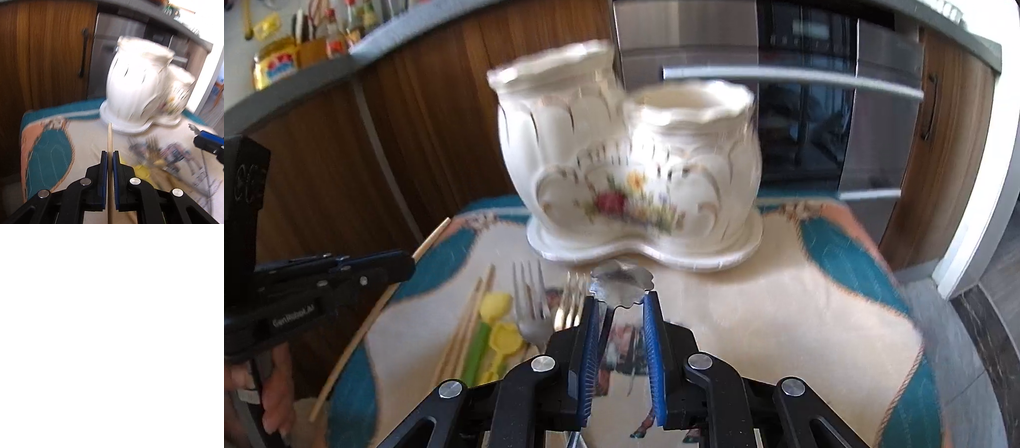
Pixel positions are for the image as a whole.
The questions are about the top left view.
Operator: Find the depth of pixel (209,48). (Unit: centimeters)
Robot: 78.1 centimeters.
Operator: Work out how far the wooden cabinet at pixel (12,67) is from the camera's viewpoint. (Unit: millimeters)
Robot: 264 millimeters.
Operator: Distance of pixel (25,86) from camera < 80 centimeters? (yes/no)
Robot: Yes.
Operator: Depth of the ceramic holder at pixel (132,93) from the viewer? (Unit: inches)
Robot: 7.1 inches.
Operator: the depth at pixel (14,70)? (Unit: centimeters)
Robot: 27.3 centimeters.
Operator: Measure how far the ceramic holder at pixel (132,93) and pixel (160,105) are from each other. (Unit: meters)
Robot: 0.066 meters.
